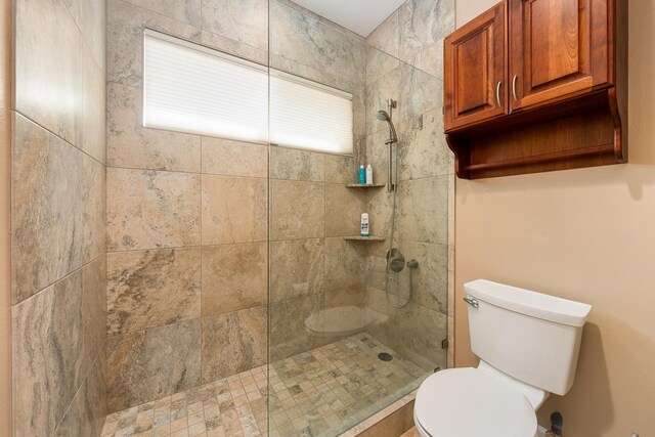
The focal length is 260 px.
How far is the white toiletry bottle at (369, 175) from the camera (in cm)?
167.6
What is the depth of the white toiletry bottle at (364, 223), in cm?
166.8
